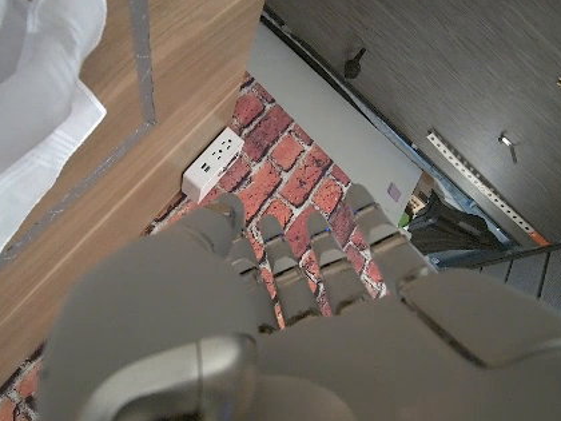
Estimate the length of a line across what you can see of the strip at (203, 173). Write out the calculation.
Real size: about 15.7 cm
Edge pixels: (185, 195), (237, 133)
Size in pixels = sqrt((237 - 185)^2 + (195 - 133)^2) = 81 px
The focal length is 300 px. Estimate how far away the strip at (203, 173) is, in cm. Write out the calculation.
Depth = focal length * real size / size in pixels = 300 * 15.7 / 81 = 58.1 cm
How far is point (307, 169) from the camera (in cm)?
75.2
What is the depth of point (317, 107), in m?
1.677
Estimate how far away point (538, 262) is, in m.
1.715
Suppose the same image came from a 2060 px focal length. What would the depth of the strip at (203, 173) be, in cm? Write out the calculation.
Depth = focal length * real size / size in pixels = 2060 * 15.7 / 81 = 399.3 cm
